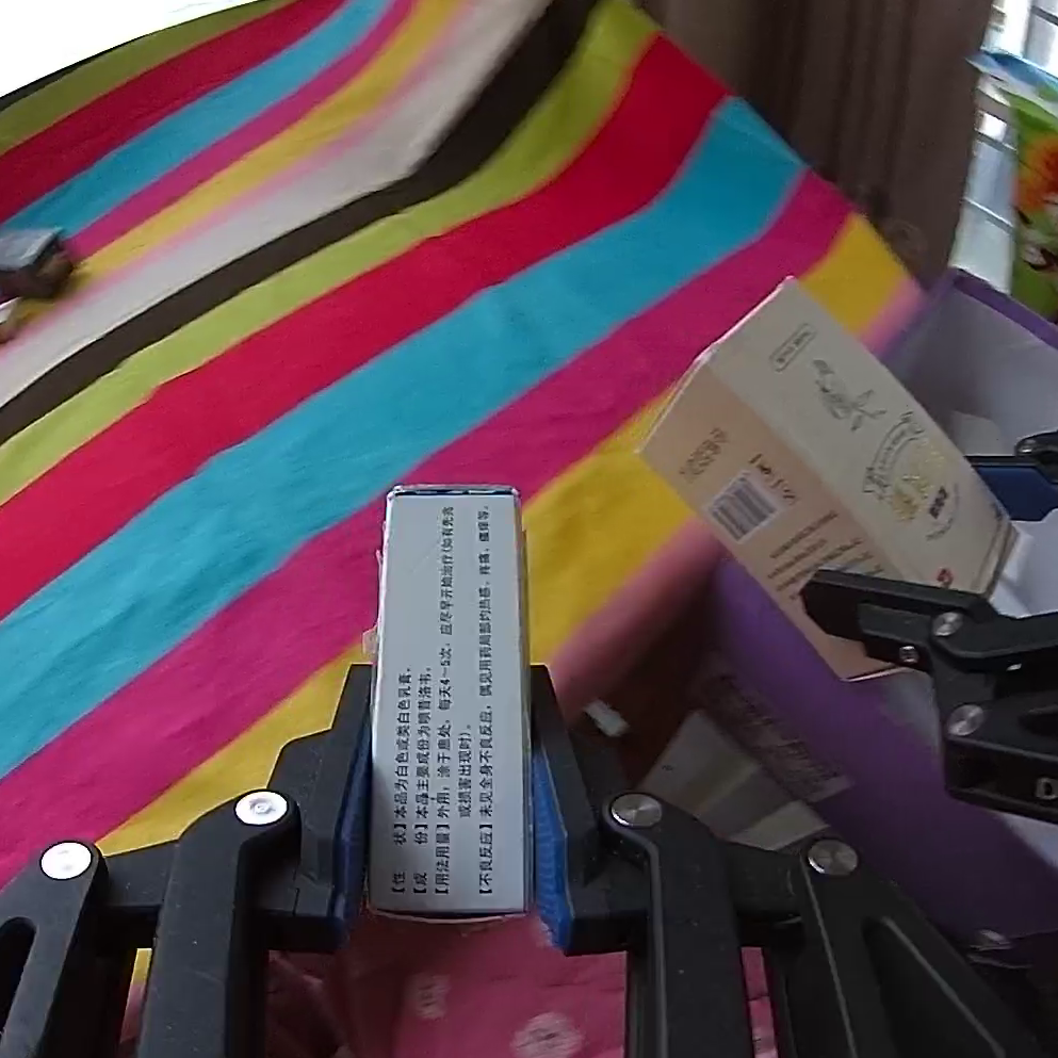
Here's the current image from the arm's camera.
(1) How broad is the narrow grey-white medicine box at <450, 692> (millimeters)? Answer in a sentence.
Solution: The breadth of the narrow grey-white medicine box at <450, 692> is about 24 millimetres.
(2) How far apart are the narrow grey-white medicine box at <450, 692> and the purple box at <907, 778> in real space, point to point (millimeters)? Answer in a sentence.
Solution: Taking depth into account, the narrow grey-white medicine box at <450, 692> and the purple box at <907, 778> are 169 millimetres apart.
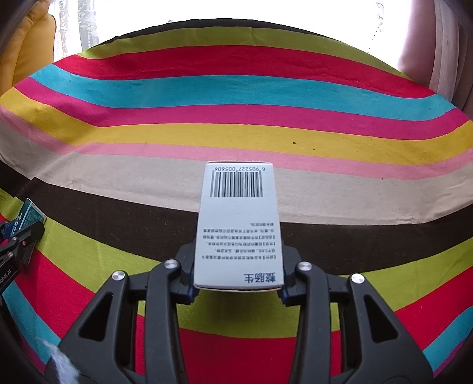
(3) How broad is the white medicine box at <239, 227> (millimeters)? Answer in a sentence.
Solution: The breadth of the white medicine box at <239, 227> is about 39 millimetres.
